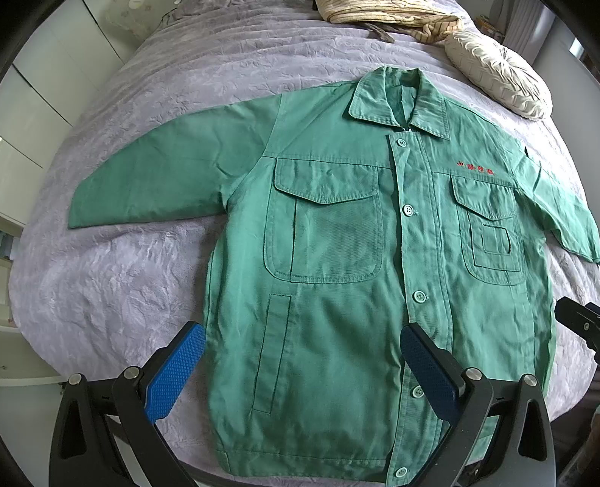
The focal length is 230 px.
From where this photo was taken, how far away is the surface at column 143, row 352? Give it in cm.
23.2cm.
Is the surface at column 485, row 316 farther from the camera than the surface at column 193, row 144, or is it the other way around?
The surface at column 193, row 144.
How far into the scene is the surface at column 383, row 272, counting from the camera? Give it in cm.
24.5cm.
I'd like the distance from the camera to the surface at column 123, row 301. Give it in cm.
25.6cm.
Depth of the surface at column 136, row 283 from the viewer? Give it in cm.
26.9cm.
